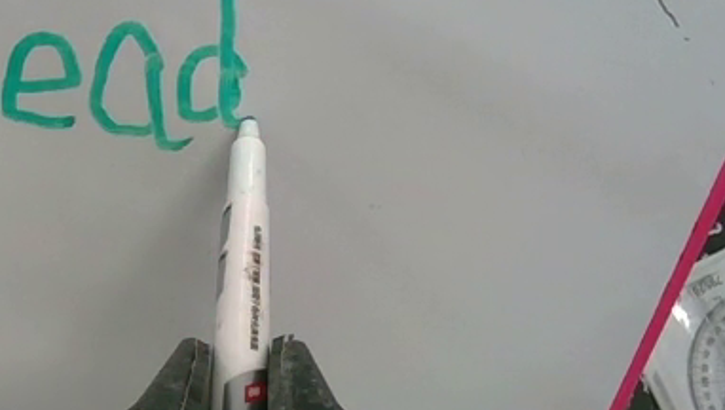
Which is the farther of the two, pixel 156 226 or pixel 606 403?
pixel 606 403

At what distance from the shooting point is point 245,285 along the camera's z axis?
148mm

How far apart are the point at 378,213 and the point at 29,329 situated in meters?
0.097

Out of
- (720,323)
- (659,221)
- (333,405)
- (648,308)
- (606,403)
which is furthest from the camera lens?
(720,323)

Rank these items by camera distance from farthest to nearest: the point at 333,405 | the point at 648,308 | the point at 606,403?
the point at 606,403 → the point at 648,308 → the point at 333,405

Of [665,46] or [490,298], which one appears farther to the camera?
[490,298]

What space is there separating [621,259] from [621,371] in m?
0.054

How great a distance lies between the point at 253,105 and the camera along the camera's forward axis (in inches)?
7.38

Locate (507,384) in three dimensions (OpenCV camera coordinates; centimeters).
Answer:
(4.7, 6.0, 27.5)

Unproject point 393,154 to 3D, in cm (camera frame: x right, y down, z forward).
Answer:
(0.7, -1.2, 20.6)

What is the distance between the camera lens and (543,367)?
0.274 meters

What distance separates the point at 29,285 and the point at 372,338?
0.327 ft

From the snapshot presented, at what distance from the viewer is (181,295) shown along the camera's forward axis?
0.216 m

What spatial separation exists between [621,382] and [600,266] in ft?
0.200

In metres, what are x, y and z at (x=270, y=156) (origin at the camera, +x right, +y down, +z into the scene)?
(-0.022, -0.011, 0.197)

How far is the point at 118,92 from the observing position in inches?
6.95

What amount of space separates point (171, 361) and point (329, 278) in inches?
3.98

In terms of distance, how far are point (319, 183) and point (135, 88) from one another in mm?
52

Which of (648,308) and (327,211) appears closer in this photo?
(327,211)

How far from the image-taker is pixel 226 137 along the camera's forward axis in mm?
191

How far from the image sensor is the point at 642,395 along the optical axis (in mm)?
385

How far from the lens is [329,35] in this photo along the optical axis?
0.182 m

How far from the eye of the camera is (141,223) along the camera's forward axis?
0.198 meters
